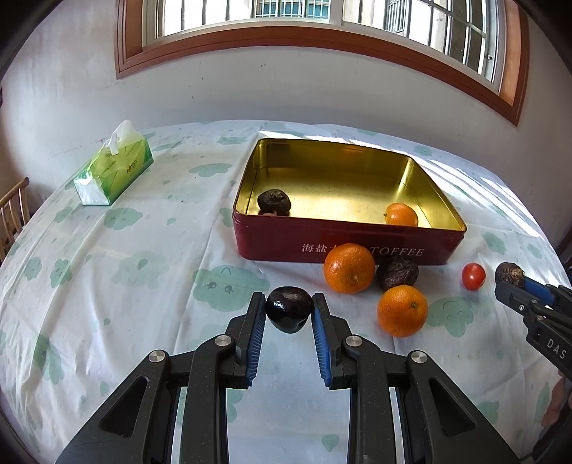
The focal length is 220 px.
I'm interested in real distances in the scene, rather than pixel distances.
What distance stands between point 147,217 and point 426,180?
369 millimetres

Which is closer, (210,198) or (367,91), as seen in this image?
(210,198)

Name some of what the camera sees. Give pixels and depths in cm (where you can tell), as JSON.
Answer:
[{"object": "small orange", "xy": [401, 215], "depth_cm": 21.3}, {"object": "smooth dark plum", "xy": [289, 307], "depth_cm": 10.5}, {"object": "wrinkled dark fruit", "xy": [274, 203], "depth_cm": 22.9}, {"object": "red tomato", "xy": [473, 276], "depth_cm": 16.7}, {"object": "green tissue pack", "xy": [114, 170], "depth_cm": 24.5}, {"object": "wooden chair", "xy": [13, 211]}]

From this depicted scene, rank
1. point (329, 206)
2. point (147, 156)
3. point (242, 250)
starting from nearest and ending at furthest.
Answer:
point (242, 250)
point (329, 206)
point (147, 156)

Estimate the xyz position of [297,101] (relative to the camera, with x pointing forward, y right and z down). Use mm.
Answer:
(556, 31, -416)

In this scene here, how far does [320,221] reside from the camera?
164 millimetres

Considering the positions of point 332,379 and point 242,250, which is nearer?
point 332,379

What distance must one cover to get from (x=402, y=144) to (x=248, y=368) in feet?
1.88

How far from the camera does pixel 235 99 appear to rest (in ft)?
1.84

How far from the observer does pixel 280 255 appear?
0.19 meters

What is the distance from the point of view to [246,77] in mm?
509

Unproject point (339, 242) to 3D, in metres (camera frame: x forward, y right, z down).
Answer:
(0.179, 0.043, 0.001)

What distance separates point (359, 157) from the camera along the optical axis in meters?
0.30

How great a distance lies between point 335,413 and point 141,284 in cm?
19.4

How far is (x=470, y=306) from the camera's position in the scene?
16.4cm

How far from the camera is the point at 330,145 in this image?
0.29m

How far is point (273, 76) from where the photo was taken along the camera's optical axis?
0.51 meters

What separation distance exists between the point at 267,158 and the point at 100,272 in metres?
0.27
